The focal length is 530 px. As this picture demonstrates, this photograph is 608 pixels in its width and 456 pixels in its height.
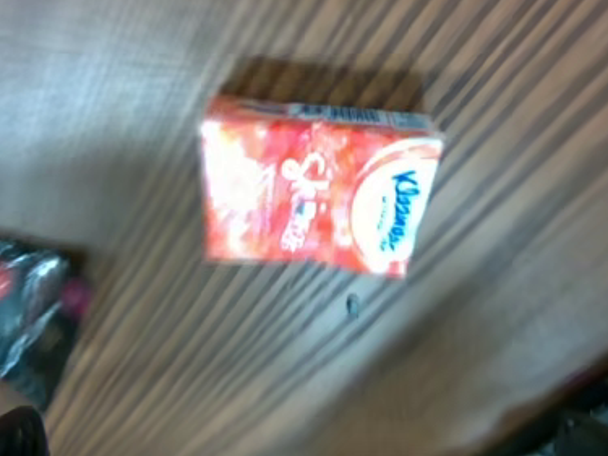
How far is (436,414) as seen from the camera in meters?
0.28

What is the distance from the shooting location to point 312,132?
0.524 ft

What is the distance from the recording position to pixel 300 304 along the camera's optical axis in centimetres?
23.6

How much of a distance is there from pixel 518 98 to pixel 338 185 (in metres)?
0.07

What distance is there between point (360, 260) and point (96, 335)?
150 mm

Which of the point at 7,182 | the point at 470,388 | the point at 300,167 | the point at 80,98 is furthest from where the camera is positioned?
the point at 470,388

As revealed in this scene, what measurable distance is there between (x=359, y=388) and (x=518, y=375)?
0.258 feet

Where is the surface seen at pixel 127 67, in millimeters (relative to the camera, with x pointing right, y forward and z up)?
(-59, 177, 54)

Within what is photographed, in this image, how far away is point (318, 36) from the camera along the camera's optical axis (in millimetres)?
169

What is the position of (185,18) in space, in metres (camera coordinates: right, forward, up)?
(-0.037, 0.167, 0.066)

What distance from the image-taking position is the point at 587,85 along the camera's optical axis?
0.569ft

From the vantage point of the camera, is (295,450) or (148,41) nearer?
(148,41)

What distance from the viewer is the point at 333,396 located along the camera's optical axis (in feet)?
0.90

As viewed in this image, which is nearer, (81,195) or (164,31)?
(164,31)

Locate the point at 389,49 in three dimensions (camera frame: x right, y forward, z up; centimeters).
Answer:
(2.8, 17.0, 5.7)

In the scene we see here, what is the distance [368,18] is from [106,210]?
0.12m

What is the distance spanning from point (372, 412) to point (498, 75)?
18.5 cm

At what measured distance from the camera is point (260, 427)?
0.961ft

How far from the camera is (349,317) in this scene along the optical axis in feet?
0.79

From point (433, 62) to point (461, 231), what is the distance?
7.0cm

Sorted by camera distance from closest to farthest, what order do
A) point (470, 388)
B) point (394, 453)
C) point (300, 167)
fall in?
1. point (300, 167)
2. point (470, 388)
3. point (394, 453)

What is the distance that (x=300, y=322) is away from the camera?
243 millimetres

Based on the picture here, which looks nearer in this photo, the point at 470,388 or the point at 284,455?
the point at 470,388
